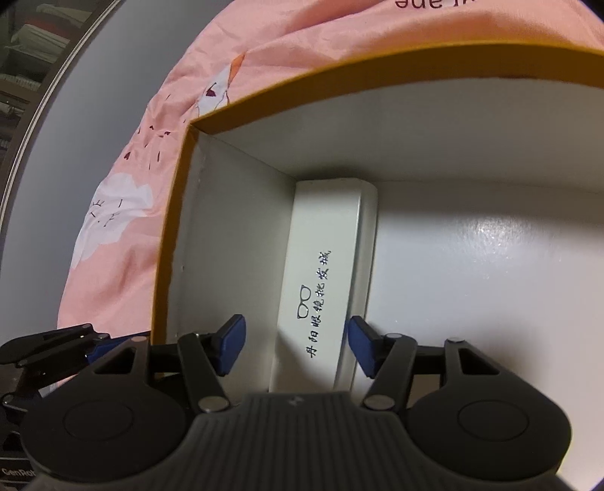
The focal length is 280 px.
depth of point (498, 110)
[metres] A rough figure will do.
0.07 m

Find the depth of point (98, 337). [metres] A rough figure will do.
0.15 m

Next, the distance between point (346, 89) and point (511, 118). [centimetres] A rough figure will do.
6 cm

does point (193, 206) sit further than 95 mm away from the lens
yes

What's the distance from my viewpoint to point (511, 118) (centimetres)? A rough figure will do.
7 cm

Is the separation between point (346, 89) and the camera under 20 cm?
yes

